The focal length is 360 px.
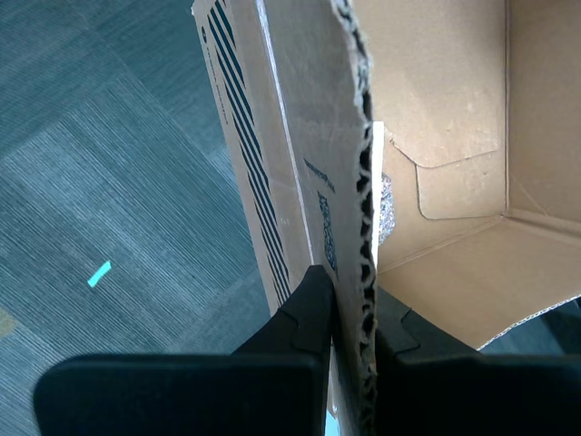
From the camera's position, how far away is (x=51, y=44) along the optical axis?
265mm

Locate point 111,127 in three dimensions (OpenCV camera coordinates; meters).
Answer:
(-0.149, -0.075, 0.282)

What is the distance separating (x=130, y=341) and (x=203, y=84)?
0.227m

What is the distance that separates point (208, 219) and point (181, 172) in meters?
0.046

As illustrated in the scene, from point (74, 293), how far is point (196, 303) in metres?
0.096

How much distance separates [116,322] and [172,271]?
61 mm

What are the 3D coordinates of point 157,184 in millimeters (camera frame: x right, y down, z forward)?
(-117, -31, 296)

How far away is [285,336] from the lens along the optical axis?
6.3cm

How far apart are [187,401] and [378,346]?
0.124 ft

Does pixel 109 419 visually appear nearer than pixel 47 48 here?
Yes

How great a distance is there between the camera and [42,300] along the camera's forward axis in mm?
278

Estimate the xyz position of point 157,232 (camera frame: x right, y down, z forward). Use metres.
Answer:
(-0.118, 0.010, 0.298)

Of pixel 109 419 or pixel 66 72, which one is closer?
pixel 109 419

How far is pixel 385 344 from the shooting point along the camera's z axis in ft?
0.201

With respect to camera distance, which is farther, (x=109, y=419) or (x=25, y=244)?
(x=25, y=244)

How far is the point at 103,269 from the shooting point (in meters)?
0.290

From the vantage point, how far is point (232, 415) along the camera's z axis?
0.036 metres

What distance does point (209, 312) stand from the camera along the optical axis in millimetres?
316

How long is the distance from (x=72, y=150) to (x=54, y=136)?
0.015 metres

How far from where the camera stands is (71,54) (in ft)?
0.884

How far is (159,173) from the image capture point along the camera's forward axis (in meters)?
0.296
